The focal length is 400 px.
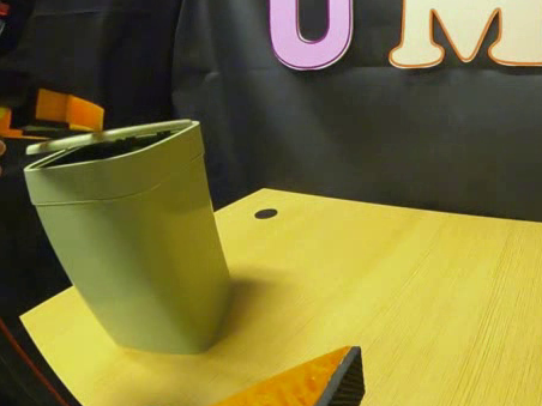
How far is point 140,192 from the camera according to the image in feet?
1.291

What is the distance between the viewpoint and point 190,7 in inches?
44.11

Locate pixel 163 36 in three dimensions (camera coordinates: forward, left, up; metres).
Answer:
(1.175, 0.415, 0.590)

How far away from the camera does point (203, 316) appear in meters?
0.489

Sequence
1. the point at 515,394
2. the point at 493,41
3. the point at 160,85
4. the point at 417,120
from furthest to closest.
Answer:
1. the point at 160,85
2. the point at 417,120
3. the point at 493,41
4. the point at 515,394

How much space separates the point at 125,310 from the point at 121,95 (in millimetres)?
898

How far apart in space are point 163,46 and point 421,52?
872 mm

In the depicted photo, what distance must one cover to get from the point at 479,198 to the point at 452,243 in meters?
0.173

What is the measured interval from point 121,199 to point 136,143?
163mm

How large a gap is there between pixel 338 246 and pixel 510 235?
0.308 m

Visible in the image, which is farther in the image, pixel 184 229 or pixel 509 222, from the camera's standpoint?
pixel 509 222

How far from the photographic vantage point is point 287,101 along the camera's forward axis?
0.945m

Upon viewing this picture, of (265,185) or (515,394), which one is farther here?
(265,185)

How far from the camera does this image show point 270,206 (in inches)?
36.23

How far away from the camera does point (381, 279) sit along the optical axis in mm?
557

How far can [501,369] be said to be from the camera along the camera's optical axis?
332mm

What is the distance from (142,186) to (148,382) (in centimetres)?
27.0

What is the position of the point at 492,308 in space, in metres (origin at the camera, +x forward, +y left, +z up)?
(0.430, -0.273, -0.157)

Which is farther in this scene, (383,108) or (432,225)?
(383,108)

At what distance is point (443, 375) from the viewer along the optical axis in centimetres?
35.3

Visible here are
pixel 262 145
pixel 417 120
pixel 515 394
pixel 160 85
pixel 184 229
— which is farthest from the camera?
pixel 160 85

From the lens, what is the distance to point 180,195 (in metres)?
0.456

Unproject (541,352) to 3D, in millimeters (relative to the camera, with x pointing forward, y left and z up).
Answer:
(331, -281, -196)
